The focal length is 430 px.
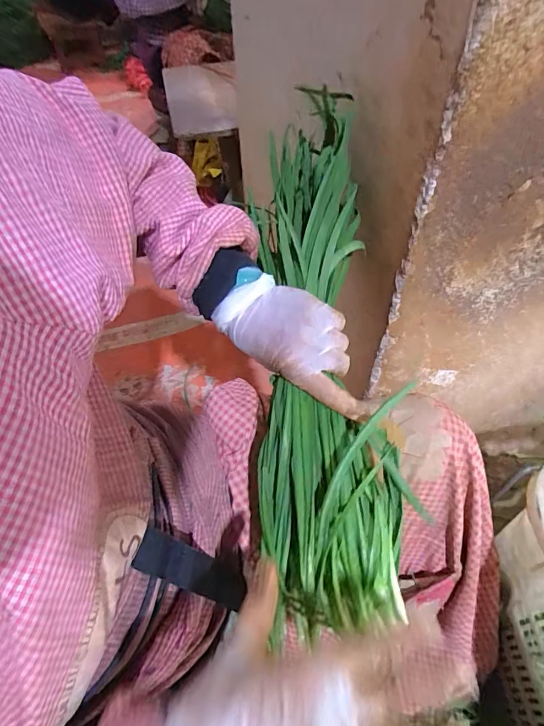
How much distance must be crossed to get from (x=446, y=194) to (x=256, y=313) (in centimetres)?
17.7

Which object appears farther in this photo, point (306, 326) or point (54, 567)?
point (306, 326)

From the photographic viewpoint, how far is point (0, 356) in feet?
0.599

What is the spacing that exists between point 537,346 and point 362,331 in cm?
29.0

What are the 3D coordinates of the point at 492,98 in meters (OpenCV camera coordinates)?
(0.147, -0.177, 0.284)

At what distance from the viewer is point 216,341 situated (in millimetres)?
1004

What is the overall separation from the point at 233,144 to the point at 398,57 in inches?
29.53

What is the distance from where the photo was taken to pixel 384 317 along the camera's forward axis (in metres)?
0.451

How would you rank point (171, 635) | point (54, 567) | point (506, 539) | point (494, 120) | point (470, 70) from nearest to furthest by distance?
point (54, 567) → point (470, 70) → point (494, 120) → point (171, 635) → point (506, 539)

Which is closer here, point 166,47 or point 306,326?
point 306,326

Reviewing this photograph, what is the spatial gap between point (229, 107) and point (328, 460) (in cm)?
97.8

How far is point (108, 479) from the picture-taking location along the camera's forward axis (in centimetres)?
30.5

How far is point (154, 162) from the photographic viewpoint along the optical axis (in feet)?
1.166

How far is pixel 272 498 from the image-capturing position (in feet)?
1.183

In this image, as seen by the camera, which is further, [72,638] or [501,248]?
[501,248]

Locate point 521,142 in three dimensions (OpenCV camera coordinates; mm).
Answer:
(186, -164, 316)

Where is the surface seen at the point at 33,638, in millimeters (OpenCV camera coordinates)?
(-110, 127, 196)

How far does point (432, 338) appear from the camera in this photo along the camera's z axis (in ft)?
1.604

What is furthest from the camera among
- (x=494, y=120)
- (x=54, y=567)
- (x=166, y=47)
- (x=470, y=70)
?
(x=166, y=47)

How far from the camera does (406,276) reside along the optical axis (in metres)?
0.395

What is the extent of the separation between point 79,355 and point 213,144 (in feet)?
3.524

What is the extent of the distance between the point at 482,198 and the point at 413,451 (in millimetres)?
236

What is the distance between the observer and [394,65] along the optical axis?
327 mm
